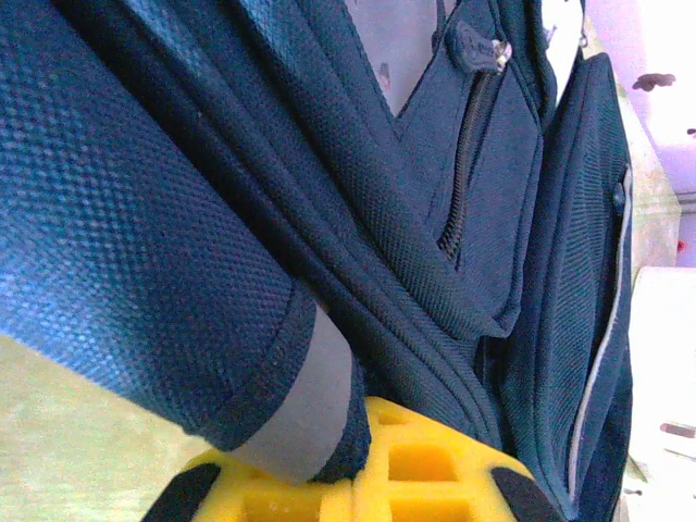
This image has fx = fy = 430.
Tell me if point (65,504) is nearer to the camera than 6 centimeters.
no
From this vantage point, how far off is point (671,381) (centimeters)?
approx. 43.9 centimeters
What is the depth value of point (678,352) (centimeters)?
approx. 45.0 centimeters
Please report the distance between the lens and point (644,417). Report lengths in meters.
approx. 0.440 meters
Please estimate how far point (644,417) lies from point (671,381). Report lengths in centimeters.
approx. 4.7 centimeters
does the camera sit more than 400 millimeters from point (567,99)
no
